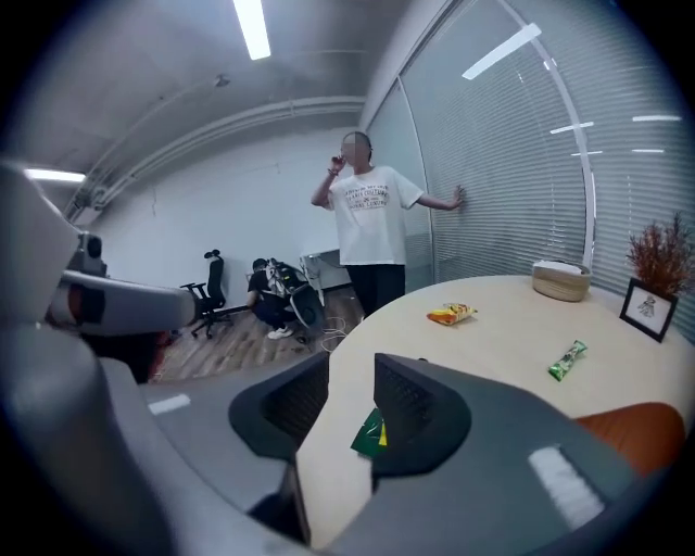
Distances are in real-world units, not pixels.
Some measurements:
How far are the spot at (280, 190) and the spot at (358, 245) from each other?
The distance of the spot at (280, 190) from the spot at (358, 245) is about 74 inches.
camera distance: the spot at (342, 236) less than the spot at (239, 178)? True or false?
True
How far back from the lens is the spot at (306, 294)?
The spot at (306, 294) appears at a camera distance of 60 inches.
